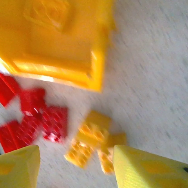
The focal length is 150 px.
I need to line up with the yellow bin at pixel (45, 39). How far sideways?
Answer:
For the yellow bin at pixel (45, 39): 3.9 centimeters to the left.
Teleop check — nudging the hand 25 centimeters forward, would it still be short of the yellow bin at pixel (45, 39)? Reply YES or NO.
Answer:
NO.
